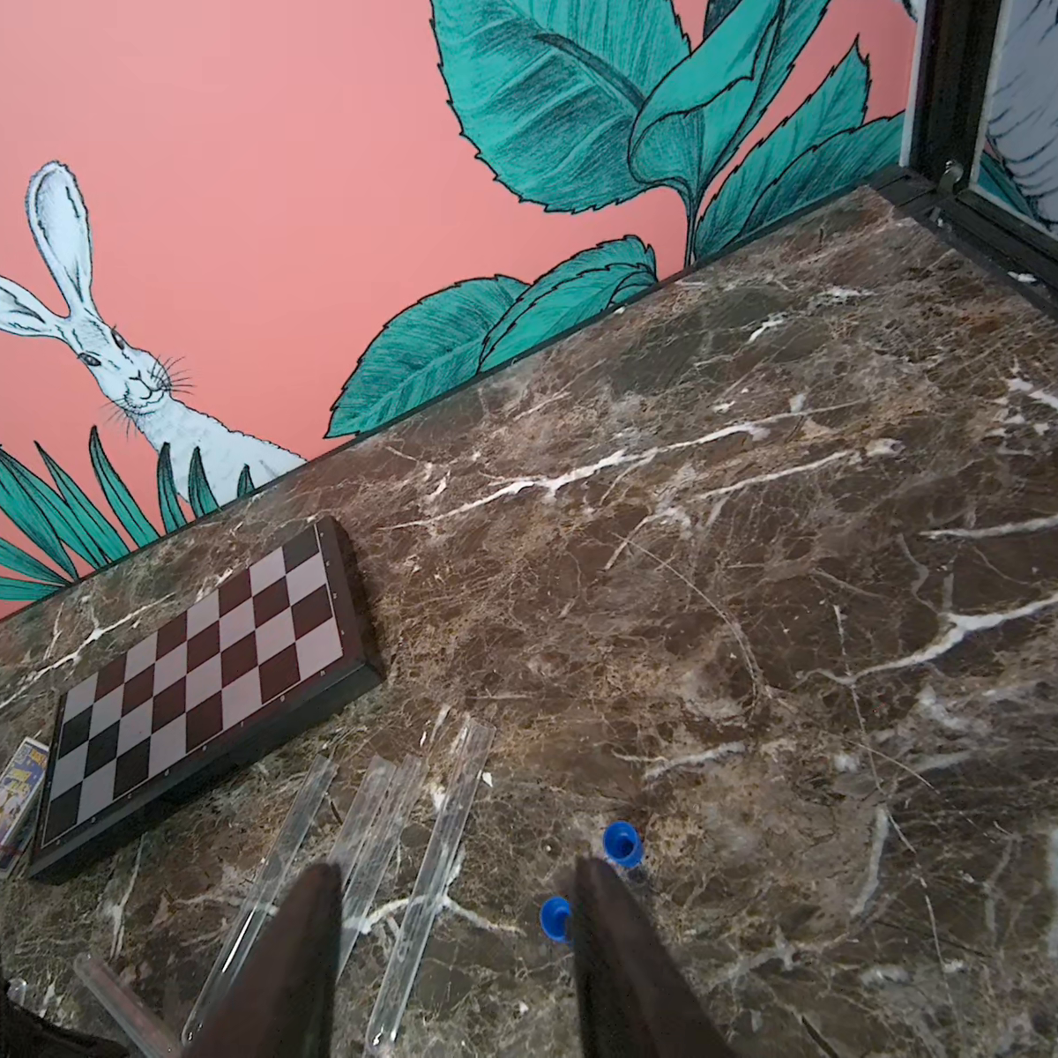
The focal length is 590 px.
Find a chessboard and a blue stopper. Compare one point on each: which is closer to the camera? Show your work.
Chessboard: pixel (258, 663), depth ~ 41.7 cm
Blue stopper: pixel (623, 846), depth ~ 27.3 cm
Depths: 27.3 < 41.7
Closer to the camera: blue stopper
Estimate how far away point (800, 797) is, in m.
0.261
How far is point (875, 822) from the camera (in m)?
0.245
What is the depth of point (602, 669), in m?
0.333
